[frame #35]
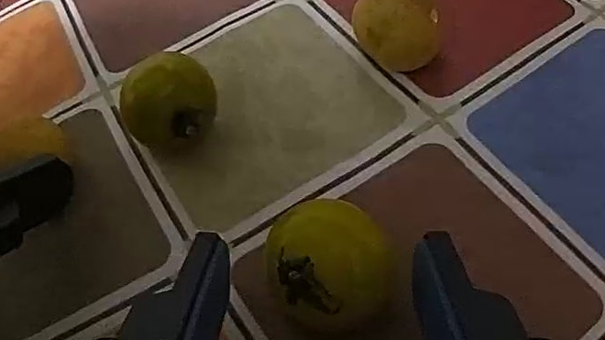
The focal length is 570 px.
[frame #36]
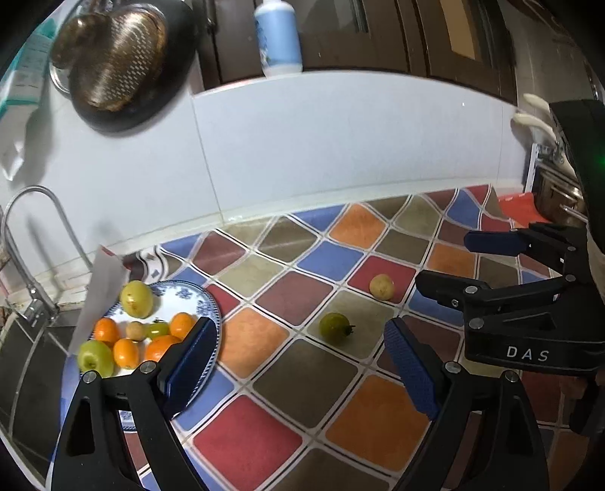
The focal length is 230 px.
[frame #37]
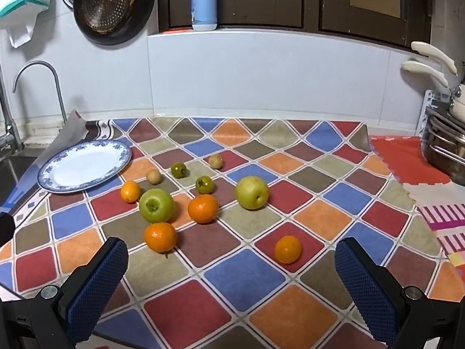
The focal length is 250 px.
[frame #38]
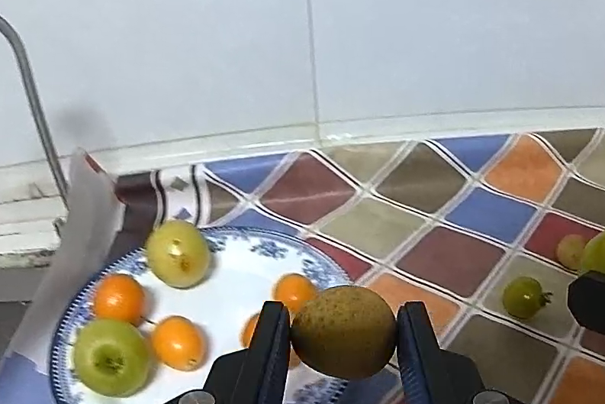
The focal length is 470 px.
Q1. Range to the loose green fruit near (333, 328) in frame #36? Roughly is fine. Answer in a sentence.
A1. Judging by eye, the loose green fruit near (333, 328) in frame #36 is 195 mm from the camera.

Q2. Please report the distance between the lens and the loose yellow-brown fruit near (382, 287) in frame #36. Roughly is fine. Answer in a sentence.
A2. The depth of the loose yellow-brown fruit near (382, 287) in frame #36 is 227 mm.

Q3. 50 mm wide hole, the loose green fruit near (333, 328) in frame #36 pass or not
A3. yes

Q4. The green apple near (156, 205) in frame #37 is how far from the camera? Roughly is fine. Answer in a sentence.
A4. The green apple near (156, 205) in frame #37 sits 318 mm from the camera.

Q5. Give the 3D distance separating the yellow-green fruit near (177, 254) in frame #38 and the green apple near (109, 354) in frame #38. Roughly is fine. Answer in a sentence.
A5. The yellow-green fruit near (177, 254) in frame #38 and the green apple near (109, 354) in frame #38 are 94 mm apart.

